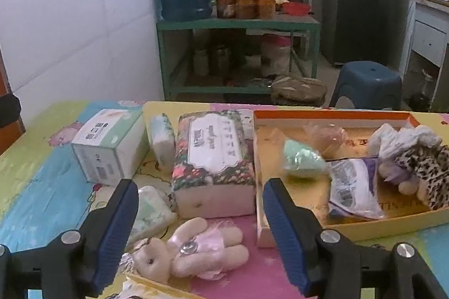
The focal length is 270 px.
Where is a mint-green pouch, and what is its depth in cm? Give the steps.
Position in the image: (301, 159)
Endpoints: (304, 178), (306, 144)
Apparent size = √((306 - 304)² + (178 - 144)²) = 34 px
Real size ≈ 3.9 cm
Depth = focal length · real size / apparent size = 270 · 3.9 / 34 = 31.0 cm
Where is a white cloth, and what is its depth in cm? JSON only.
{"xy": [398, 139], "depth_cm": 26.3}
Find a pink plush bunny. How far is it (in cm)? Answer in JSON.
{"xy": [201, 247], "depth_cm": 21.2}
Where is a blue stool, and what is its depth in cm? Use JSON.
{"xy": [367, 84], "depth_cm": 98.3}
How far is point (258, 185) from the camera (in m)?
0.29
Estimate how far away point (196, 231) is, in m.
0.24
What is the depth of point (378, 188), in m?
0.28
